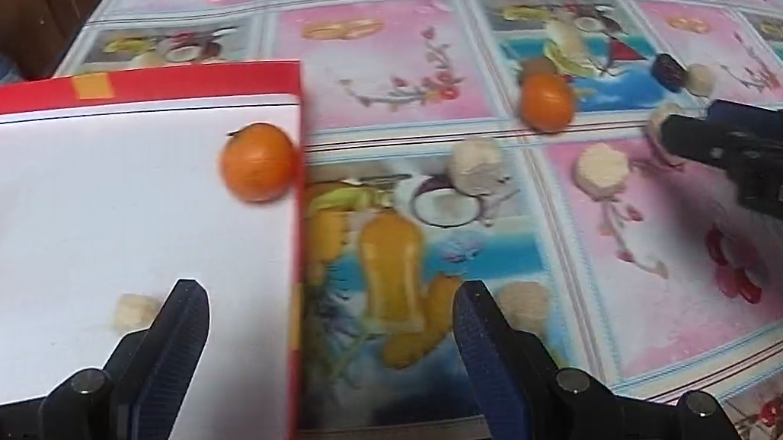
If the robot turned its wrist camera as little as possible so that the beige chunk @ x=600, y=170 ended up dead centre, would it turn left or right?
Right
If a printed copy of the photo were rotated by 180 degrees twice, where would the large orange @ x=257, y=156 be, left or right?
Left
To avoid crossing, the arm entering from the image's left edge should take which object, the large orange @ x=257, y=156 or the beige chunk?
The large orange
